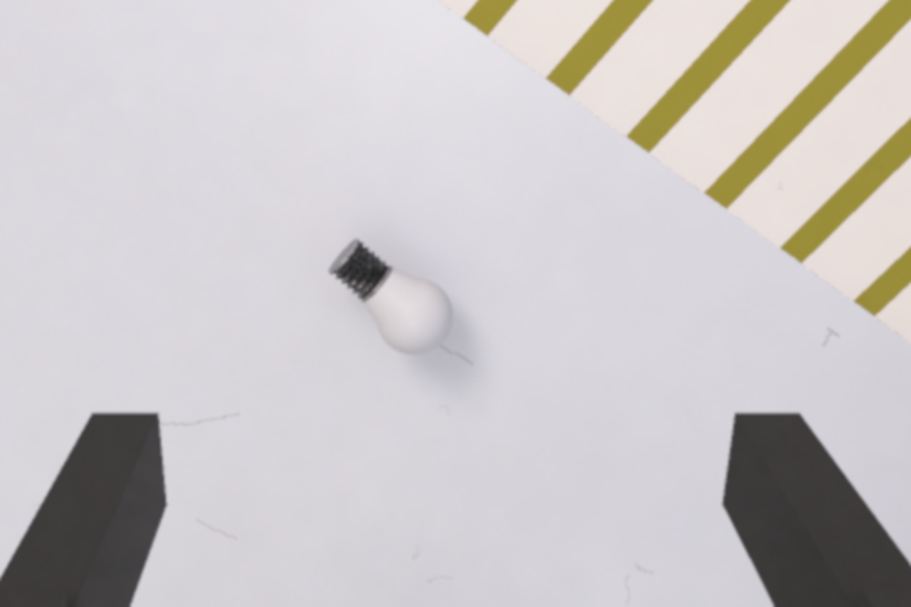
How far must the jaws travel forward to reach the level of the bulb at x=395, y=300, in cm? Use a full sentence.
Along where the gripper points, the separation between its tips and the bulb at x=395, y=300 is 6.4cm.
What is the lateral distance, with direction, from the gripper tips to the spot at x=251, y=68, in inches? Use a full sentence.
The left-right offset of the spot at x=251, y=68 with respect to the end effector is 1.8in to the left.
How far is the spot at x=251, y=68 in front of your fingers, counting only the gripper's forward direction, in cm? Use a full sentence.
The approach depth from the fingertips to the spot at x=251, y=68 is about 8.6cm.
